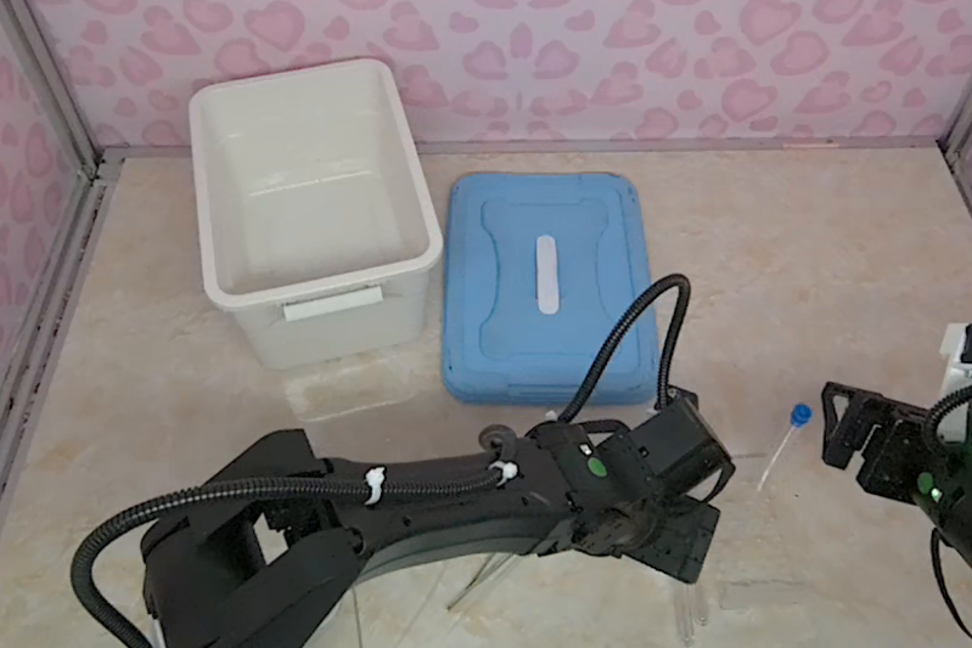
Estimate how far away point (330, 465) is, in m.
0.50
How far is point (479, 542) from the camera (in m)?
0.57
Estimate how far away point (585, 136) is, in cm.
126.2
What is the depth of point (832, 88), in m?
1.20
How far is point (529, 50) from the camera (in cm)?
115.2
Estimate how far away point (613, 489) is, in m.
0.62
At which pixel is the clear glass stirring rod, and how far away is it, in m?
(430, 592), 0.863 m
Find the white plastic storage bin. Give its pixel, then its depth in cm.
(315, 220), 115.4 cm
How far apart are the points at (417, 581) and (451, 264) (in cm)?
37.2
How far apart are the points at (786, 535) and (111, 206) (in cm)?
89.9
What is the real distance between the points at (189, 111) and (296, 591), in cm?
70.6
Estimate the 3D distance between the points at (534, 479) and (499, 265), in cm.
52.1
